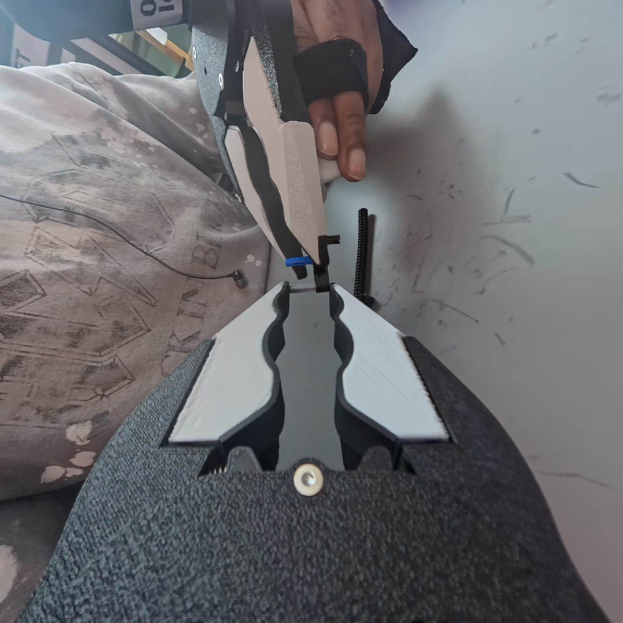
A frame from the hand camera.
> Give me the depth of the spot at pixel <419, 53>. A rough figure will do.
Roughly 21 centimeters.
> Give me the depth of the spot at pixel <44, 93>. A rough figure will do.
Roughly 26 centimeters.
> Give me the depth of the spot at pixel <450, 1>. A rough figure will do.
Roughly 20 centimeters.
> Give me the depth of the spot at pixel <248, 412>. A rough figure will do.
Roughly 7 centimeters.
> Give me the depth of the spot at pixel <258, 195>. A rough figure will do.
Roughly 15 centimeters.
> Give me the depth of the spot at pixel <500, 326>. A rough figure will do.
Roughly 12 centimeters.
